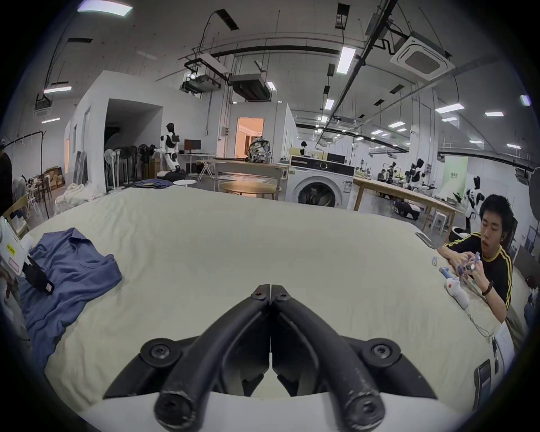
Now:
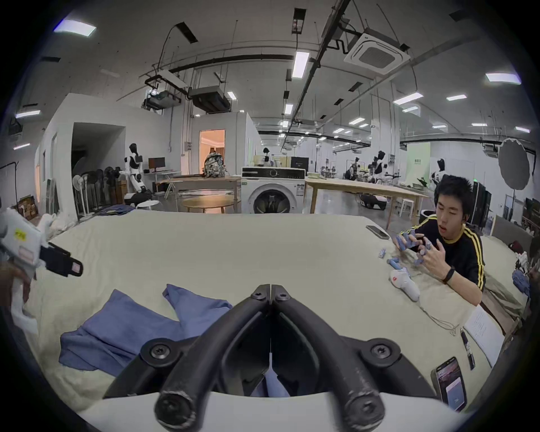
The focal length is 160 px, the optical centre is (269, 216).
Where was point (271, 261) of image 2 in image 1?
[343, 256]
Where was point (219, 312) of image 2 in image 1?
hidden
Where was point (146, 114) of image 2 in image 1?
[185, 96]
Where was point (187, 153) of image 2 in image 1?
[224, 138]
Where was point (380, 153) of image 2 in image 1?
[419, 161]
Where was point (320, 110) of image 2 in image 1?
[359, 109]
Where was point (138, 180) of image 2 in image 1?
[173, 160]
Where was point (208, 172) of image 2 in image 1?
[252, 157]
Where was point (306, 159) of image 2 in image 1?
[342, 158]
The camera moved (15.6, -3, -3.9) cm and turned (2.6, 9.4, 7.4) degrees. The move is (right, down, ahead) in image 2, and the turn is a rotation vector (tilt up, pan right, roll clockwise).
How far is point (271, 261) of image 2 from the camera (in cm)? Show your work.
Match in image 1: (343, 256)
Lens distortion: too large to triangulate
Estimated depth ≈ 50.5 cm
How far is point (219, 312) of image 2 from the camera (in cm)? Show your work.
Match in image 1: hidden, so can't triangulate
Estimated depth ≈ 29.5 cm
